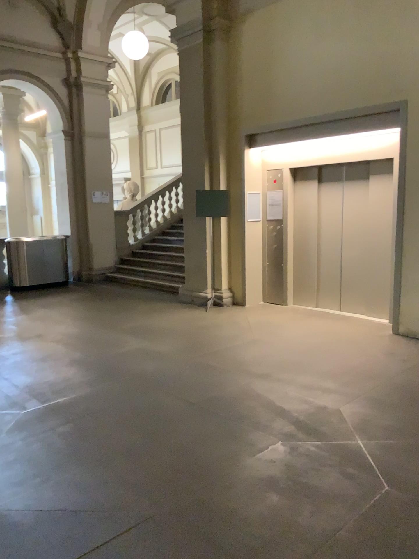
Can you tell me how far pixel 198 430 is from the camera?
10.6 ft

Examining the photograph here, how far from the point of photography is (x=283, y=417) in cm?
340

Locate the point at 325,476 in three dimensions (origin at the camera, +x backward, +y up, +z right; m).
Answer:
(-2.65, -1.16, 0.67)

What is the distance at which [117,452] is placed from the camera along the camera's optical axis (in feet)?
9.64

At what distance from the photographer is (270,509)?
2.38 m

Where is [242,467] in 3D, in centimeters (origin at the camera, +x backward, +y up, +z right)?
(-275, -115, 20)

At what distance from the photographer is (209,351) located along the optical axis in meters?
4.95

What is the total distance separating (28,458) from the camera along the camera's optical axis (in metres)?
2.88

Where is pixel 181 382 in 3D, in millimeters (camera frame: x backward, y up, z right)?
(-4113, -961, -243)

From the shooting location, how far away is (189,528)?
7.37ft

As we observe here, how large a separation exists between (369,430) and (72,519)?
197cm

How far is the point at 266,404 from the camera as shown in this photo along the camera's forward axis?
143 inches

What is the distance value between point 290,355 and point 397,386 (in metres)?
1.13

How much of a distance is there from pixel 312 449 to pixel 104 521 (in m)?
1.34

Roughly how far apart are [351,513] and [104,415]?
1.88 metres

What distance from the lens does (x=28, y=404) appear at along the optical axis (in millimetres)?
3666
